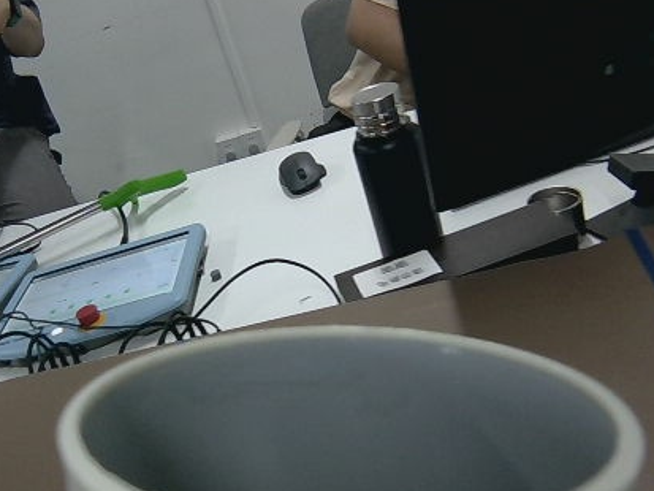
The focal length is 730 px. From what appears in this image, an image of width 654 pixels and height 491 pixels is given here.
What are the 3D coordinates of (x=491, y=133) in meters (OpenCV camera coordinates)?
(0.142, -0.097, 0.654)

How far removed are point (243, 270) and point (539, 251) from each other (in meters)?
0.41

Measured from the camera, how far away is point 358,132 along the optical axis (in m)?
0.75

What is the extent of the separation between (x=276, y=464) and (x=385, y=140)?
611 millimetres

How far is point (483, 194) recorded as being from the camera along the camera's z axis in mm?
679

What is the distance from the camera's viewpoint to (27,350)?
2.831 feet

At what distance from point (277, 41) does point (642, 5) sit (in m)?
1.91

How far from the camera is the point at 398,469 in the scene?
145mm

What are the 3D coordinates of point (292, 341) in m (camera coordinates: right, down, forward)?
(-0.007, 0.019, 0.141)

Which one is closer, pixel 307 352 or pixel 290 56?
pixel 307 352

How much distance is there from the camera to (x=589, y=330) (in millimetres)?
541

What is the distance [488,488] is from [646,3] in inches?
24.50

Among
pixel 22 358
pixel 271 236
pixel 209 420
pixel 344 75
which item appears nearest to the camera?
pixel 209 420

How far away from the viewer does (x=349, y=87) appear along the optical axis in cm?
156.1

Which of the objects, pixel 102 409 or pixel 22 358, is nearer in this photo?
pixel 102 409

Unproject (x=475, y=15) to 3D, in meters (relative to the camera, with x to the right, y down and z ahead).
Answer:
(0.117, -0.182, 0.600)

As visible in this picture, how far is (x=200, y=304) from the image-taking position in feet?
3.03

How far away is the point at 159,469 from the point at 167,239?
0.95 m

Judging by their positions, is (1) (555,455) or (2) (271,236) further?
(2) (271,236)

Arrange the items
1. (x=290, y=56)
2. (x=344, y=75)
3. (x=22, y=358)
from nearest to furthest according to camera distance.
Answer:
(x=22, y=358), (x=344, y=75), (x=290, y=56)

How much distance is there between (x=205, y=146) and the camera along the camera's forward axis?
2.62 m

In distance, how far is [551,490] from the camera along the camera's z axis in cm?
12.8

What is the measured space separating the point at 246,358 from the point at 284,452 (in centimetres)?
2.1
